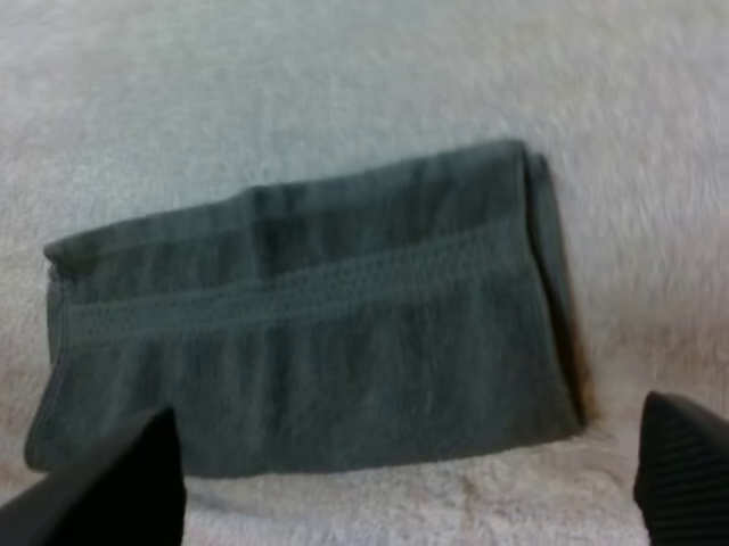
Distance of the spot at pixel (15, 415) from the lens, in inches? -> It's about 17.0 in away.
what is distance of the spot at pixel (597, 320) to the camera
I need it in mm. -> It's 290 mm away.
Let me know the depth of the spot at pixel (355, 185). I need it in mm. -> Depth: 344 mm.
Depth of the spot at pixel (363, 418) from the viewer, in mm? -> Looks like 323 mm.
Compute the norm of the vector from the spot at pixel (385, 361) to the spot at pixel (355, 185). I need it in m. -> About 0.088 m apart.
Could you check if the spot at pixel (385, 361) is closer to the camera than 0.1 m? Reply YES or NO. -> NO
